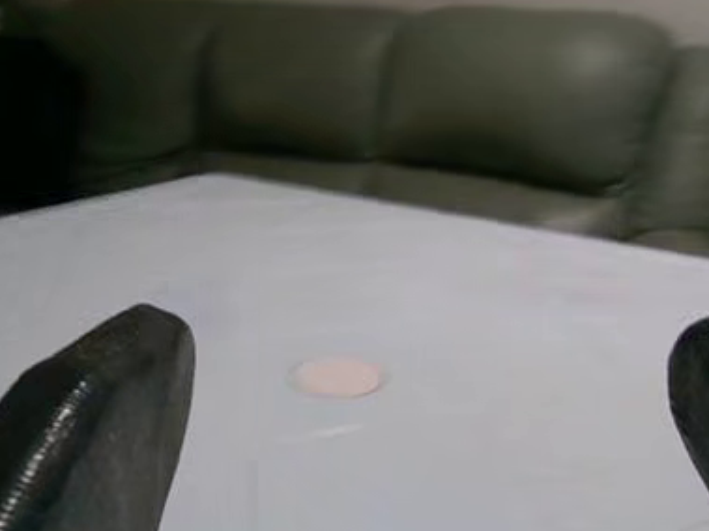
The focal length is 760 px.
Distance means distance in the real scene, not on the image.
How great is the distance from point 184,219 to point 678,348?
74.7 centimetres

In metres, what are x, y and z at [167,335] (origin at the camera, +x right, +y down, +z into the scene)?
(-0.022, 0.009, 0.091)

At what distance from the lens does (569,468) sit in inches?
12.39

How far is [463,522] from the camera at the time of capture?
0.275 m

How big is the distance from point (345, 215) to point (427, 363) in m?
0.458

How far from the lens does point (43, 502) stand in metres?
0.059

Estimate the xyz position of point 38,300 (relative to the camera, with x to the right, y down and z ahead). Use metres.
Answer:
(-0.189, 0.021, 0.459)

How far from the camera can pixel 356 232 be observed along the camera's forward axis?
80.0cm

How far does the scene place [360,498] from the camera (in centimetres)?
28.5

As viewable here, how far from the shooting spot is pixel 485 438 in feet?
1.100

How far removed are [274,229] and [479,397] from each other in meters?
0.461

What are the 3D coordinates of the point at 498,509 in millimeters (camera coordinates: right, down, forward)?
(55, 94, 284)

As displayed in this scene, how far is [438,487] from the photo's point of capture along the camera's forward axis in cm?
29.7

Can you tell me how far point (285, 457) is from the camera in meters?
0.310

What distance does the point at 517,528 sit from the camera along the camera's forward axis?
273 mm
